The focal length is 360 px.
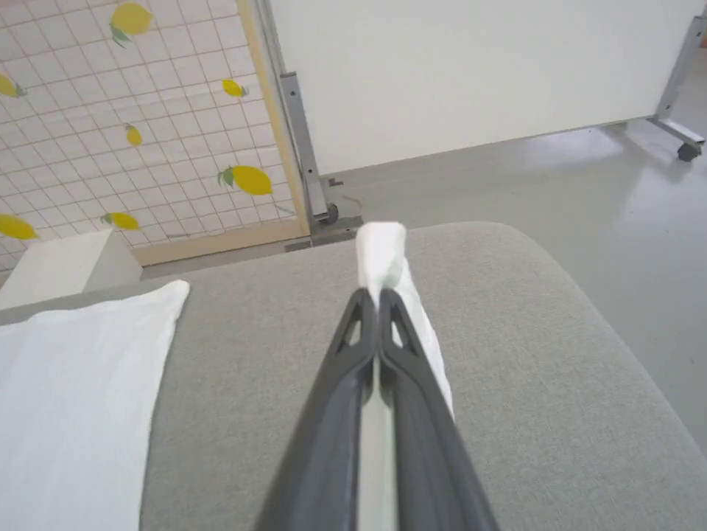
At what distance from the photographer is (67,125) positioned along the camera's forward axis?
73.1cm

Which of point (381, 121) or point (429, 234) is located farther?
point (381, 121)

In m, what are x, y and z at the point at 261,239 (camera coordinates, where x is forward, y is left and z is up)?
(1.013, 0.254, 0.072)

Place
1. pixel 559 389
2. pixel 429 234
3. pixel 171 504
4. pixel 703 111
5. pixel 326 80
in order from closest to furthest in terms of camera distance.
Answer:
pixel 171 504
pixel 559 389
pixel 429 234
pixel 326 80
pixel 703 111

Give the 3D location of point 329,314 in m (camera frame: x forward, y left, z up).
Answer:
(0.366, 0.024, -0.050)

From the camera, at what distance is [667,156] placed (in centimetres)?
110.1

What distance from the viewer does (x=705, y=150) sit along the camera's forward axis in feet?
3.621

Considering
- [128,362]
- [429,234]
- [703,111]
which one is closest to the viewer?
[128,362]

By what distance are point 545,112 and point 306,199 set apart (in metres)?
0.760

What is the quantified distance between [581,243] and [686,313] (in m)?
0.265

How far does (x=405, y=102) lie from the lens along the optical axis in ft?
3.205

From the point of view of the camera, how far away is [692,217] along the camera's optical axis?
35.65 inches

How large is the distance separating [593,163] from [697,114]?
0.565 m

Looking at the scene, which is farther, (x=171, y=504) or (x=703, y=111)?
(x=703, y=111)

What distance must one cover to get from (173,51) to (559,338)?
78.4 cm

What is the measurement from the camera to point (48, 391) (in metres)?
0.332

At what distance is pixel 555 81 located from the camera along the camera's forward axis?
1.003 metres

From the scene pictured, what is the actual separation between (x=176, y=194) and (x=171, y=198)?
1.8 centimetres

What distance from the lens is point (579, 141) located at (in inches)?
48.16

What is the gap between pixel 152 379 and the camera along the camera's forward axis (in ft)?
1.075

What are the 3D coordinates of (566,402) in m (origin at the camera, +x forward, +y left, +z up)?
(0.290, -0.174, -0.112)

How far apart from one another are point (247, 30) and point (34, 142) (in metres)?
0.509

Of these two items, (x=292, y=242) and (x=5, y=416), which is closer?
(x=5, y=416)
